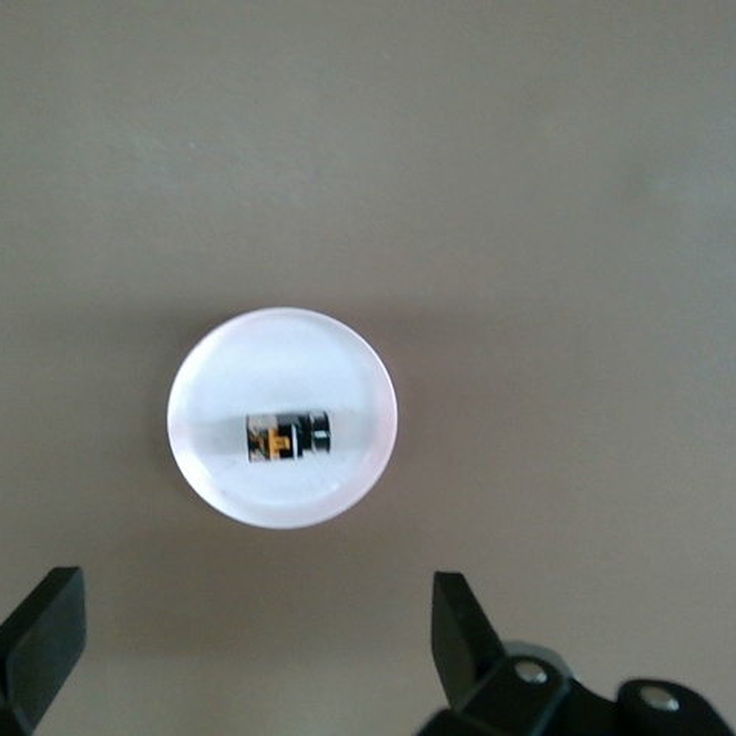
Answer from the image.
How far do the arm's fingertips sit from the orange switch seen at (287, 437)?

Approx. 11.8 in

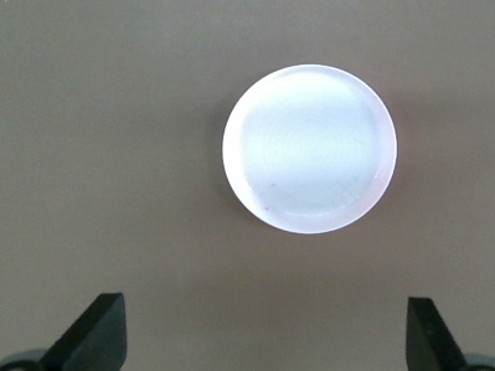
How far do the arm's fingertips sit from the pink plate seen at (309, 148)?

Approx. 14.4 in

